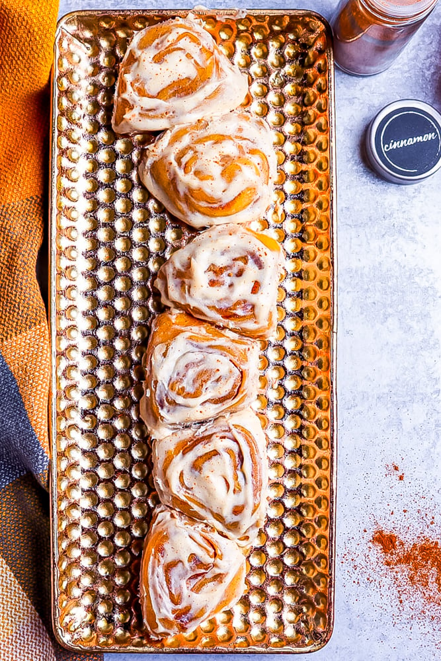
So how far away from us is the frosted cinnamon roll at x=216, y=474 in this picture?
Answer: 58.0 cm.
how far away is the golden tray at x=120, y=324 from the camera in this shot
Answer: 61.5 cm.
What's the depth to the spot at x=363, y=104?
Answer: 65.5 cm.
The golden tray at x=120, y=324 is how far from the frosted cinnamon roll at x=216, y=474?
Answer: 11.2 cm.
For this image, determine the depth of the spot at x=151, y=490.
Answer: 61.5 cm.
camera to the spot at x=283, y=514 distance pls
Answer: 61.5 cm.
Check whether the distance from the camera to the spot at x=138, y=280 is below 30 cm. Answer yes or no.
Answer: No.
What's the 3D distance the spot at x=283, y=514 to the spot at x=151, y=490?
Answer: 8.4 cm.
